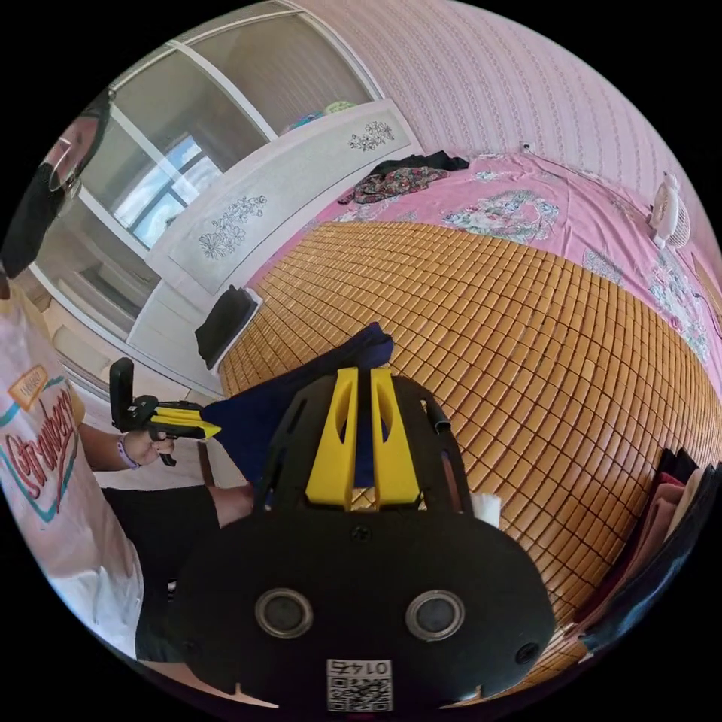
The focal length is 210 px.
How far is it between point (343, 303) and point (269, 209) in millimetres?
849

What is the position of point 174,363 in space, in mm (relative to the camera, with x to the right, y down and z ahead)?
(-1188, -30, 1019)

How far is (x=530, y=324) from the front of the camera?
292 mm

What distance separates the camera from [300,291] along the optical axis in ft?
2.159

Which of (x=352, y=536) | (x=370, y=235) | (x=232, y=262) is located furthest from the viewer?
(x=232, y=262)

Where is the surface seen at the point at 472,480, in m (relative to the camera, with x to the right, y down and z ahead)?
(0.152, 0.153, 0.241)

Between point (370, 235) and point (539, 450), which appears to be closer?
point (539, 450)

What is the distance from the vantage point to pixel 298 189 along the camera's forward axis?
0.863 meters

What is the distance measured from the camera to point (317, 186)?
909 millimetres

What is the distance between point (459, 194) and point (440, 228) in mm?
278

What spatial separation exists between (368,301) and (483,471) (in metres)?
0.415

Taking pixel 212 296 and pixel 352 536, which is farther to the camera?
pixel 212 296

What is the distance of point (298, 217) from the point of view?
3.119 feet

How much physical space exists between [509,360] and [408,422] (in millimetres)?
302

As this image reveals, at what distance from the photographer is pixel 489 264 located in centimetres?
38.3

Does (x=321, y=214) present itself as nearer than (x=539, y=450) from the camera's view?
No

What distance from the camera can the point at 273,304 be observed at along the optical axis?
70.6 centimetres

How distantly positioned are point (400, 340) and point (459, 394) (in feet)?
0.499

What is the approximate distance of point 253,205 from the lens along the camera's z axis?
0.792m

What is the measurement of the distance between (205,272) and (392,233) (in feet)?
3.046

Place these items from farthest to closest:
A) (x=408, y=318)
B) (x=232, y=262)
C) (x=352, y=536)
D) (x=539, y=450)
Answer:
(x=232, y=262)
(x=408, y=318)
(x=539, y=450)
(x=352, y=536)

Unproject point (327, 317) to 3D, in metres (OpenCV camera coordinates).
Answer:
(-0.087, -0.129, 0.524)

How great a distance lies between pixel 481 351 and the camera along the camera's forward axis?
12.53 inches
